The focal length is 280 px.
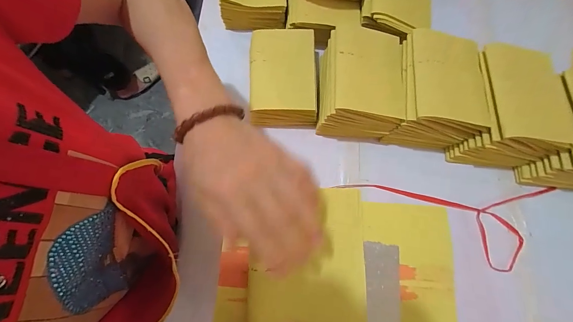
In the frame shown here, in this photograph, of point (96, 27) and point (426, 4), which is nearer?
point (426, 4)

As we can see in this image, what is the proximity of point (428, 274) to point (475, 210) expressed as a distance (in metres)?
0.276

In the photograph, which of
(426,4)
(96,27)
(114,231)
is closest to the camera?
(114,231)

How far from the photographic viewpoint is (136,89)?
146.8cm

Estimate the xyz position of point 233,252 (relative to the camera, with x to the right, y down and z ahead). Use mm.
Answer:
(-52, 91, 277)

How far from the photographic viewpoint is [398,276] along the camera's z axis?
0.272 metres

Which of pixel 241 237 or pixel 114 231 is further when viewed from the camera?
pixel 114 231

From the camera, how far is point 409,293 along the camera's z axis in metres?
0.269

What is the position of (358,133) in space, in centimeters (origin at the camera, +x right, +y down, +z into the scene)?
(12.6, -4.7, 48.6)

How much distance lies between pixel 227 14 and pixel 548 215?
0.710 metres

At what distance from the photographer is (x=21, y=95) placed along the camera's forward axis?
18.2 centimetres

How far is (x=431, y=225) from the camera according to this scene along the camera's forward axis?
280 millimetres

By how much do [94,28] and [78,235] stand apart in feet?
5.093

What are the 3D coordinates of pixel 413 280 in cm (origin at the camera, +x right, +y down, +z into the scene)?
(12.3, 11.6, 27.1)

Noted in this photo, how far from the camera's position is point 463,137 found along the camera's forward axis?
448mm

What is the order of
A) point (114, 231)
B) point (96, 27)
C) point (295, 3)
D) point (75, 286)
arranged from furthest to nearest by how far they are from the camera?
point (96, 27)
point (295, 3)
point (114, 231)
point (75, 286)

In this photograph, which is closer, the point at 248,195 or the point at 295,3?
the point at 248,195

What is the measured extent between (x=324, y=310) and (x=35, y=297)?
21.8 cm

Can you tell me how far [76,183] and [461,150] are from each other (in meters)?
0.519

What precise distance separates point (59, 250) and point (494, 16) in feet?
3.307

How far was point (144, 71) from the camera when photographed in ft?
4.830

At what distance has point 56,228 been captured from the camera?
7.61 inches

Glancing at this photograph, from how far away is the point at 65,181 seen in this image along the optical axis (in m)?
0.197
